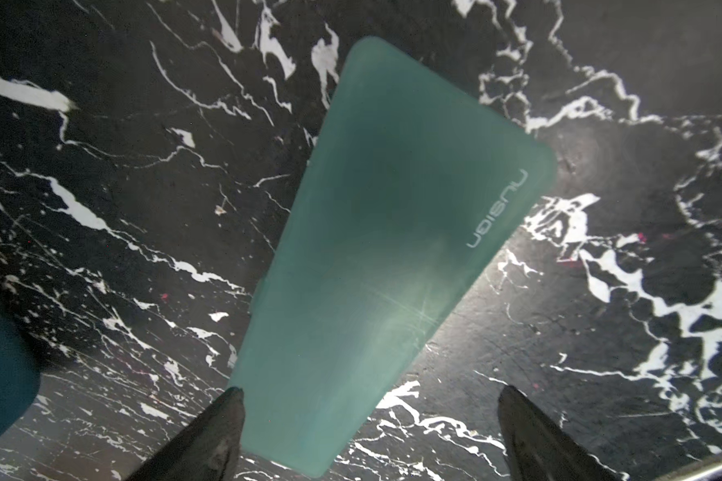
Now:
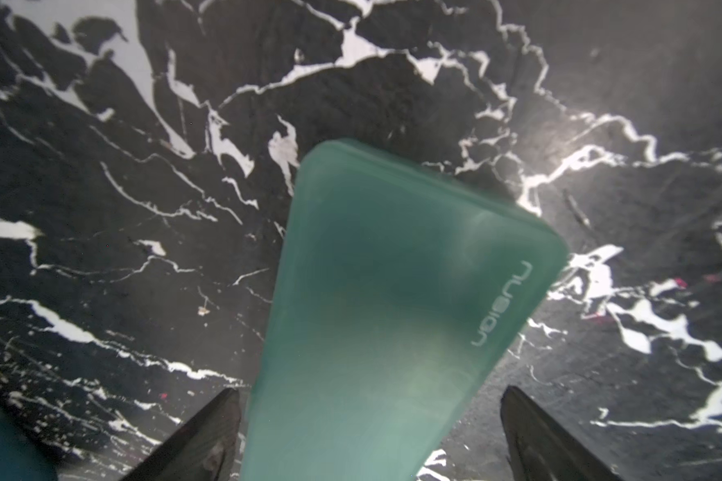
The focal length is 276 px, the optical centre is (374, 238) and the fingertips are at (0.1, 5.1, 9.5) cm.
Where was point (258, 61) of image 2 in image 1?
out of view
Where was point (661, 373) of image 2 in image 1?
[615, 323]
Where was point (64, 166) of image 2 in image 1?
[114, 40]
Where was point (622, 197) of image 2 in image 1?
[605, 150]
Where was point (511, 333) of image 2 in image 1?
[500, 242]
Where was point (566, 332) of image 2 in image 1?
[542, 273]
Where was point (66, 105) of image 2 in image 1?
out of view
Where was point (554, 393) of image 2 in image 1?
[523, 333]
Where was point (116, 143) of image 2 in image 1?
[169, 25]
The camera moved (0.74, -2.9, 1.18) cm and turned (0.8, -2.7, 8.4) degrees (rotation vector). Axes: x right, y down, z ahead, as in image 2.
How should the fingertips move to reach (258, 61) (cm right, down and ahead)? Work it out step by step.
Same point in image 1: out of view, so can't triangulate
Depth ~ 7.7 cm
Right of the camera ~ -3.3 cm
Down from the camera ~ -4.7 cm
From the fingertips = (right, down, depth) - fingertips = (-3.3, -4.7, 7.7) - (0.1, 5.1, 9.5) = (-3.4, -9.8, -1.8) cm
Is that point where the fingertips would close? no
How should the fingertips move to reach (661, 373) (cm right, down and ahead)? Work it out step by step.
Same point in image 1: (615, 323)
Lens distortion: small
Without the rotation = (615, 323) rotated by (-0.8, 2.7, -8.4) degrees = (651, 292)
Parallax in y = 292 - 373 = -81 px
Pixels from centre = 292 - 238 = 54 px
Depth = (focal length * move down - pixels from centre * move ahead) / parallax = (276 * (-2.9) - 54 * 1.18) / (-81) = (-800.4 - 63.72) / (-81) = -864.12 / (-81) = 10.7 cm
Right of the camera ~ 11.2 cm
Down from the camera ~ 4.9 cm
From the fingertips = (right, down, depth) - fingertips = (11.2, 4.9, 10.7) - (0.1, 5.1, 9.5) = (11.1, -0.2, 1.2) cm
Is that point where the fingertips would close? no
